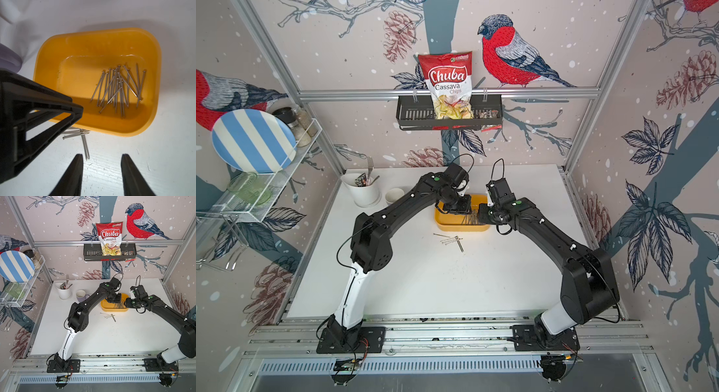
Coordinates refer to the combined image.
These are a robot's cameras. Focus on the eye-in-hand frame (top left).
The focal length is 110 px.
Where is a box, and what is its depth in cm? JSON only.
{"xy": [157, 85], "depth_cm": 16.1}
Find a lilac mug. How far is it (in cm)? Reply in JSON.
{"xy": [0, 54], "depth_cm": 27.0}
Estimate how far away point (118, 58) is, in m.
0.246
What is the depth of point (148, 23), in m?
0.236
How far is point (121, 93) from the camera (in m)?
0.235
